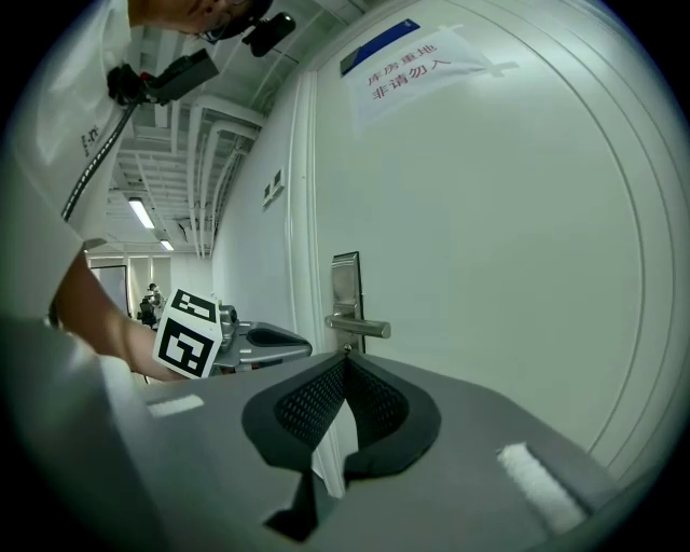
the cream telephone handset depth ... Not in this picture
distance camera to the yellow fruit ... Not visible
